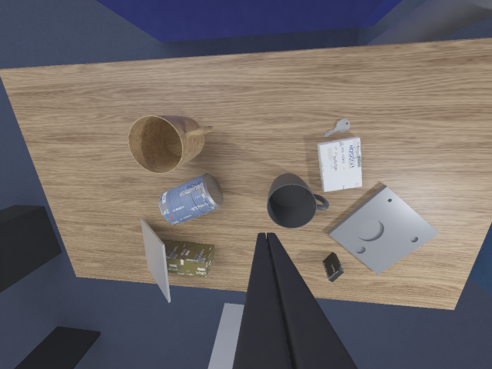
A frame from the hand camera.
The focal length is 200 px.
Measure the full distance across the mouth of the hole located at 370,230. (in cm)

5.2 centimeters

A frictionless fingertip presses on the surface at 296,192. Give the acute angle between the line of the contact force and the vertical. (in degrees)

0°

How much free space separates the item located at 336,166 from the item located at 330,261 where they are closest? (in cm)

15.5 centimeters

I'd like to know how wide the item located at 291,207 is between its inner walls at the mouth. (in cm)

8.0 centimeters

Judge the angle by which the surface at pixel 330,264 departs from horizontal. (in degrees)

90°

